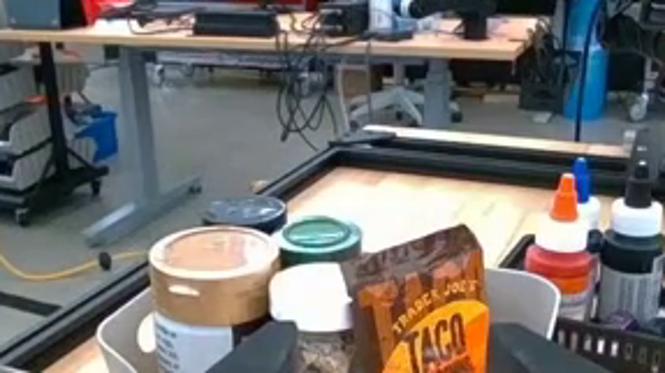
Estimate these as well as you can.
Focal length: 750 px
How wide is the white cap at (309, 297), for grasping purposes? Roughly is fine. Probably around 32 mm.
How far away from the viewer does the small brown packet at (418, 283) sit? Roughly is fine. Maybe 310 mm.
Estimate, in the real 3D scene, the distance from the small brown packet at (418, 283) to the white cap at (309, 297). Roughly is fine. Somewhere around 45 mm.
